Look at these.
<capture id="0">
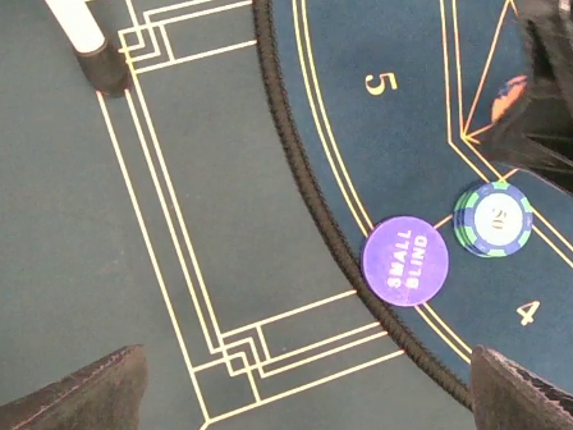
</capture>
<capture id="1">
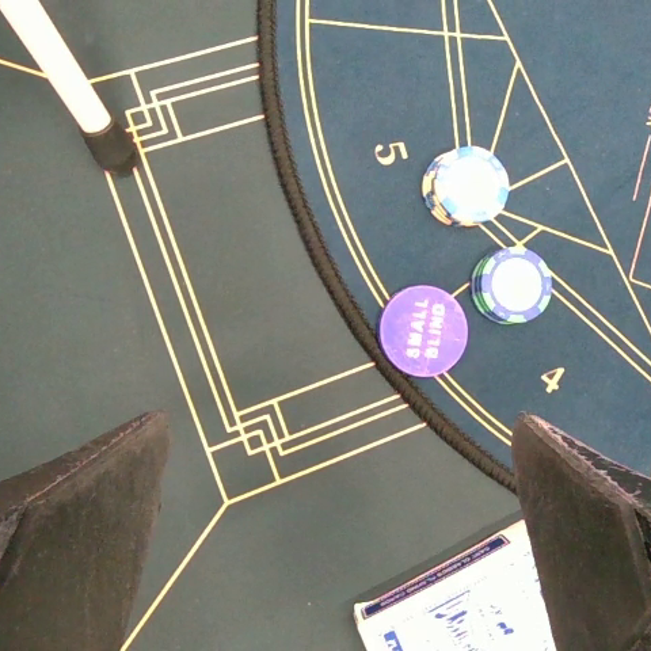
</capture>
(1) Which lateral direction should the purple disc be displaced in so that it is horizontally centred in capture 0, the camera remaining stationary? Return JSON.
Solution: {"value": "left"}
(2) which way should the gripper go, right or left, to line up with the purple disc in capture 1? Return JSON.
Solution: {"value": "right"}
